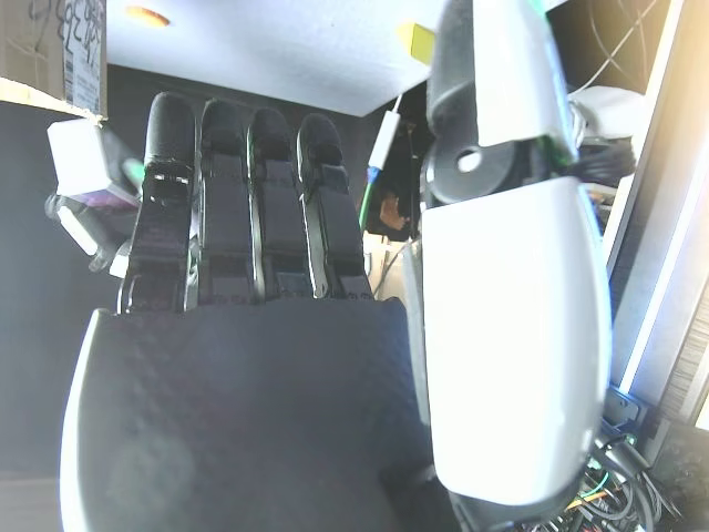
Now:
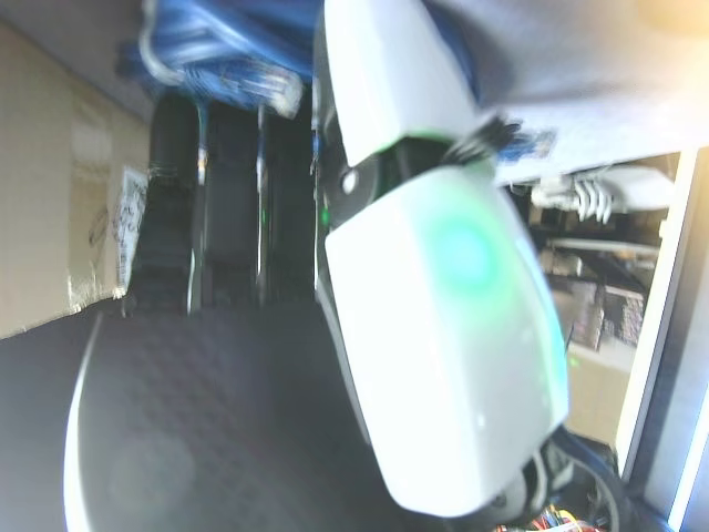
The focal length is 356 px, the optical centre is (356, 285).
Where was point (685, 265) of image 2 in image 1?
[656, 143]
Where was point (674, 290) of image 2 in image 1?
[643, 170]
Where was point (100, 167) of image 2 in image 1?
out of view
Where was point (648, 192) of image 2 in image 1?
[620, 119]
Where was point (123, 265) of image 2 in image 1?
[69, 74]
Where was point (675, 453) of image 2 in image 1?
[629, 324]
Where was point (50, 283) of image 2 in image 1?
out of view
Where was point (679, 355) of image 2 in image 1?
[642, 232]
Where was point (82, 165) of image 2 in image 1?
out of view
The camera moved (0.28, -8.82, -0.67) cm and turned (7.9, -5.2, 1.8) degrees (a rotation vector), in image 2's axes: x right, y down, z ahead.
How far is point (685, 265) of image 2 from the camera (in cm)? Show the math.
In image 1: (656, 143)
Lens distortion: too large to triangulate
Depth by eye ≈ 33.9 cm
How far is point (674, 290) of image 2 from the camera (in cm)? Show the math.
In image 1: (643, 170)
Lens distortion: too large to triangulate
Depth by eye ≈ 34.8 cm
